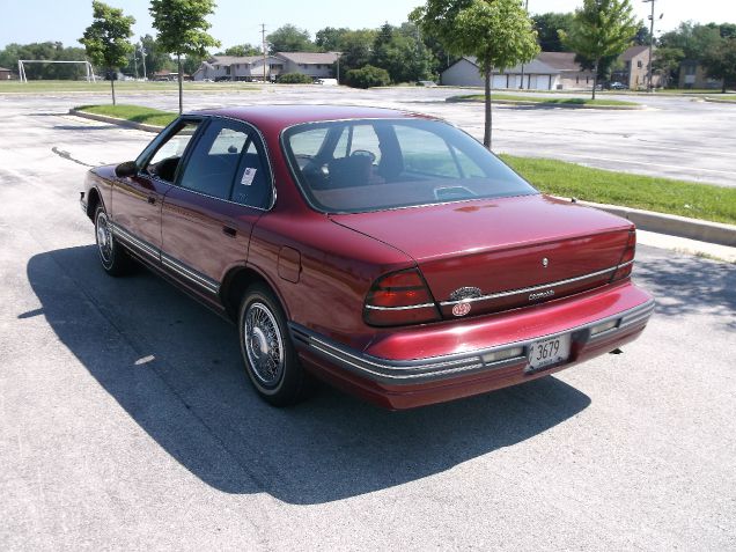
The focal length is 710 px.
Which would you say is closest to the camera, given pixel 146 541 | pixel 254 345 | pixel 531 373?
pixel 146 541

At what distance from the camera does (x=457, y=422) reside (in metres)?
3.83

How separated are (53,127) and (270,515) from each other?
2388 centimetres

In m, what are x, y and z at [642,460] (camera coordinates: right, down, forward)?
(1.34, 0.90, 3.47)

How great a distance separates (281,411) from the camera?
3964mm

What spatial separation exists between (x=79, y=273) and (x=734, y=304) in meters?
5.79

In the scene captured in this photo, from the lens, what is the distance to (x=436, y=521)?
2.98 meters

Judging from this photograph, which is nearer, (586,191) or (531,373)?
(531,373)

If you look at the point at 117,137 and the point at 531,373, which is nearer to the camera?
the point at 531,373

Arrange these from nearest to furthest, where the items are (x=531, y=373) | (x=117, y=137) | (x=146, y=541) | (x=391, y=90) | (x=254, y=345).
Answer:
(x=146, y=541) → (x=531, y=373) → (x=254, y=345) → (x=117, y=137) → (x=391, y=90)

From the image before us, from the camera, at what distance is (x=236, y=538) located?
2.87m

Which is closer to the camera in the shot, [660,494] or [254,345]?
[660,494]

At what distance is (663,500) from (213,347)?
301cm

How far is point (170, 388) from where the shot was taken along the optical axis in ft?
14.0

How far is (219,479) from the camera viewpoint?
10.8 ft

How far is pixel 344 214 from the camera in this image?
3666 mm

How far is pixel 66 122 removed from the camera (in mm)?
26378

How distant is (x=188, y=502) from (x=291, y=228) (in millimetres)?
1405

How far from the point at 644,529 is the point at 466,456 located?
88 cm

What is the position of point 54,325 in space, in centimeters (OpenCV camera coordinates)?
(-236, 37, 535)

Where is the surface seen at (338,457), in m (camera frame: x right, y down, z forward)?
(-0.15, 0.89, 3.49)

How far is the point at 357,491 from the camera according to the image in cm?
321

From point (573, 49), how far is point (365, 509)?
3856 centimetres
